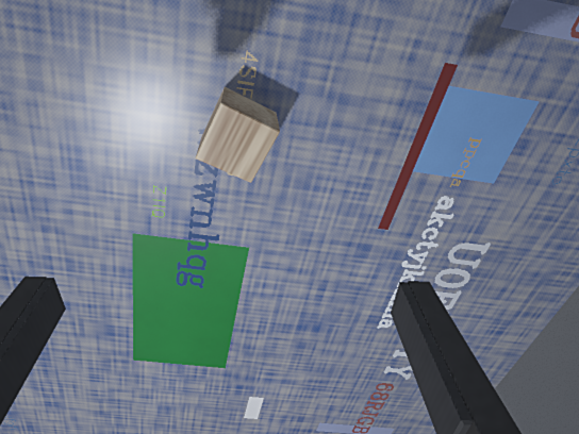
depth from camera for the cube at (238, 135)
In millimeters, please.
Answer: 172
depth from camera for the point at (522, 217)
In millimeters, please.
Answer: 255
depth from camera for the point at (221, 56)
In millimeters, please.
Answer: 180
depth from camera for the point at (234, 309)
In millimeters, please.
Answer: 277
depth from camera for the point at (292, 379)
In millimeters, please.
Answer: 329
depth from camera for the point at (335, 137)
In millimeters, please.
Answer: 211
